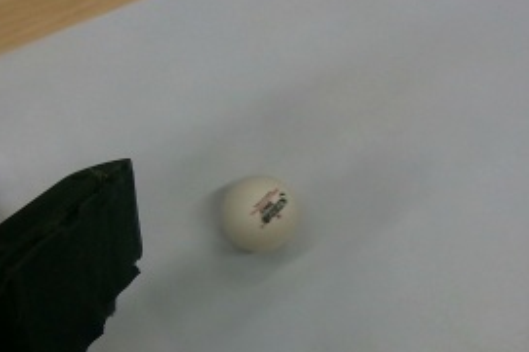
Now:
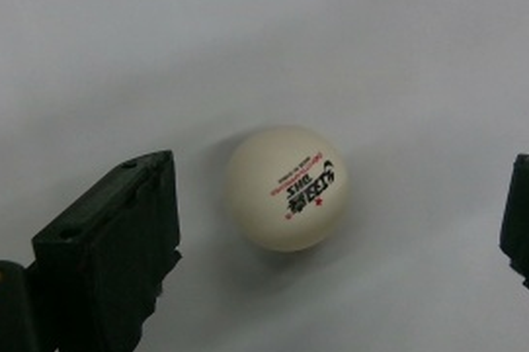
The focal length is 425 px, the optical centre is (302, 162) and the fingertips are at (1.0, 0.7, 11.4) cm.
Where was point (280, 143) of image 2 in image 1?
[253, 185]
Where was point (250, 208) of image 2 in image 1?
[237, 224]
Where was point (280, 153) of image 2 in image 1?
[253, 191]
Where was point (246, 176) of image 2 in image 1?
[235, 206]
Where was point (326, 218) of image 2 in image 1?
[285, 226]
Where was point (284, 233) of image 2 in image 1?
[258, 238]
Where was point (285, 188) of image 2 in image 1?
[258, 210]
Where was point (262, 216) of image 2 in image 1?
[244, 228]
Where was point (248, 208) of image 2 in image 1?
[236, 225]
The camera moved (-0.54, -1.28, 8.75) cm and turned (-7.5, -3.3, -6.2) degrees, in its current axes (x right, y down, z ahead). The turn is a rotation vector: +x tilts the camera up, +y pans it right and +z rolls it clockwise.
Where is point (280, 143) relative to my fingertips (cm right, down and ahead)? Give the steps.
In image 1: (253, 185)
Lens distortion: small
Corrected for the turn = (253, 185) rotated by (7.5, 3.3, 6.2) degrees = (278, 125)
Shift in y = 125 - 143 = -18 px
Pixels from centre = 125 - 162 = -37 px
Depth = (focal length * move down - pixels from centre * move ahead) / shift = (425 * (-1.28) - (-37) * 8.75) / (-18) = (-544 - (-323.75)) / (-18) = -220.25 / (-18) = 12.2 cm
Right of the camera = (x - centre x) * depth / focal length = (280 - 302) * 12.2 / 425 = -0.6 cm
Down from the camera = (y - centre y) * depth / focal length = (143 - 162) * 12.2 / 425 = -0.5 cm
From the fingertips = (right, down, depth) - fingertips = (-0.6, -0.5, 12.2) - (1.0, 0.7, 11.4) = (-1.6, -1.2, 0.8) cm
Between the fingers? maybe
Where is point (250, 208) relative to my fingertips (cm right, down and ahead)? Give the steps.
In image 1: (237, 224)
Lens distortion: small
Corrected for the turn = (237, 224) rotated by (7.5, 3.3, 6.2) degrees = (259, 162)
Shift in y = 162 - 208 = -46 px
Pixels from centre = 162 - 162 = 0 px
Depth = (focal length * move down - pixels from centre * move ahead) / shift = (425 * (-1.28) - 0 * 8.75) / (-46) = (-544 - 0) / (-46) = -544 / (-46) = 11.8 cm
Right of the camera = (x - centre x) * depth / focal length = (250 - 302) * 11.8 / 425 = -1.4 cm
Down from the camera = (y - centre y) * depth / focal length = (208 - 162) * 11.8 / 425 = 1.3 cm
From the fingertips = (right, down, depth) - fingertips = (-1.4, 1.3, 11.8) - (1.0, 0.7, 11.4) = (-2.4, 0.6, 0.4) cm
Between the fingers? maybe
